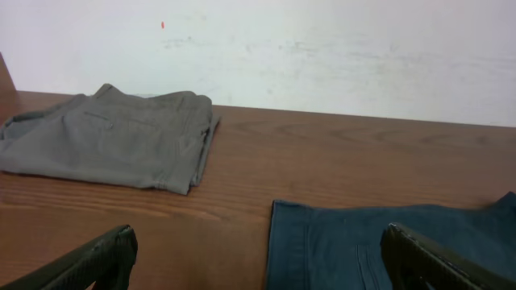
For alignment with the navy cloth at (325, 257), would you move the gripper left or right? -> My answer: right.
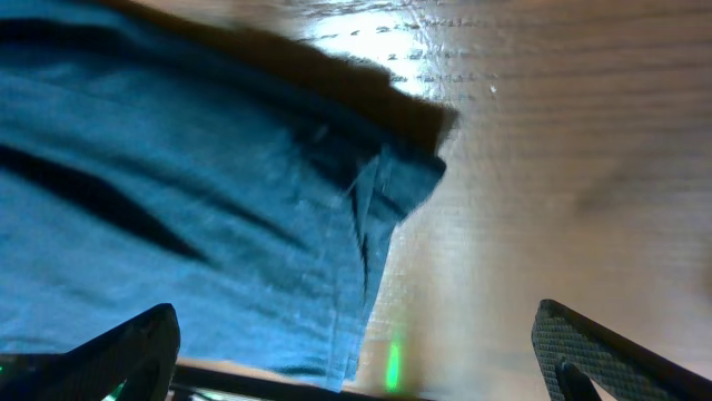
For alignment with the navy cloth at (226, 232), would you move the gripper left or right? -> My answer: left.
